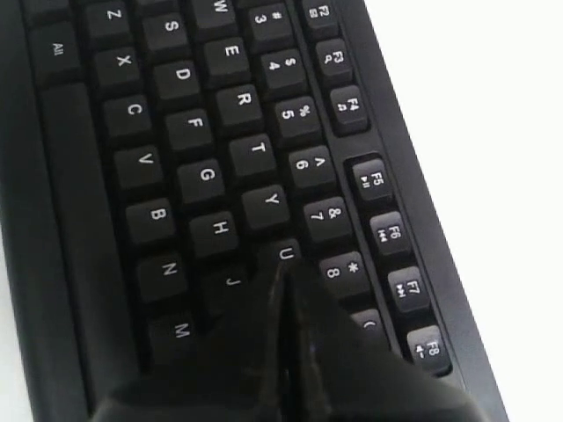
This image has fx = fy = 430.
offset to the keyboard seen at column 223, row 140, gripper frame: Left: 2.1 cm, up: 3.7 cm, forward: 5.2 cm.
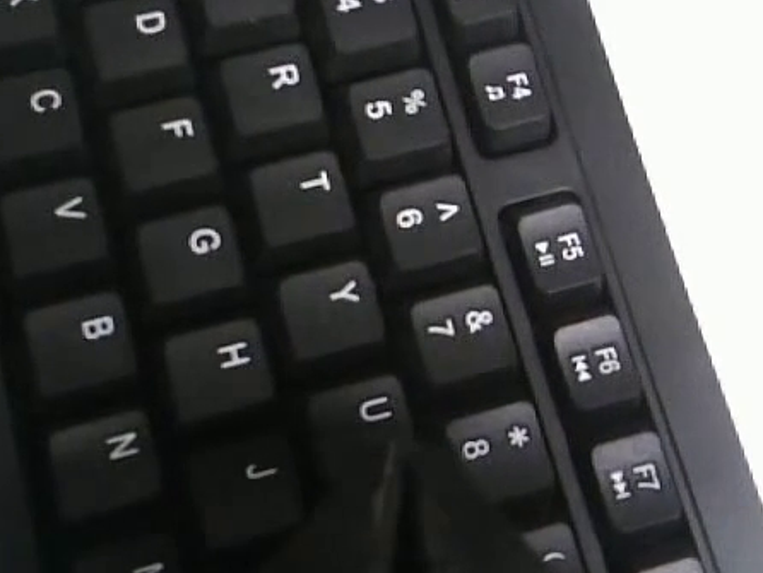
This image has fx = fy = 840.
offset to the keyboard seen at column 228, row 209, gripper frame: Left: 2.9 cm, up: 4.0 cm, forward: 3.5 cm.
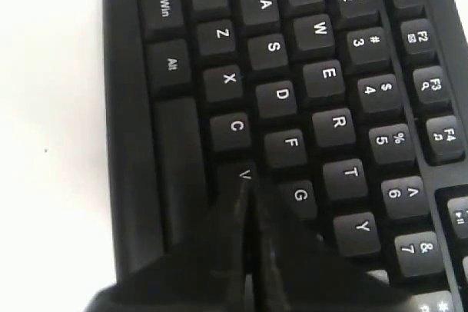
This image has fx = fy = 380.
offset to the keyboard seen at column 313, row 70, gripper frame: Right: 2.5 cm, up: 4.0 cm, forward: 4.4 cm.
